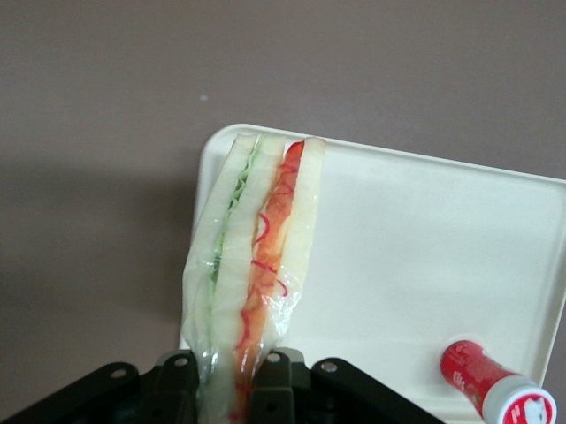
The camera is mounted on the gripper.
- true distance point column 509, row 86 to point column 394, row 181: 0.14 meters
- point column 309, row 100 z distance from camera: 0.30 meters
- point column 160, row 143 camera depth: 0.29 meters
- distance point column 309, row 100 to point column 160, row 143: 0.13 meters
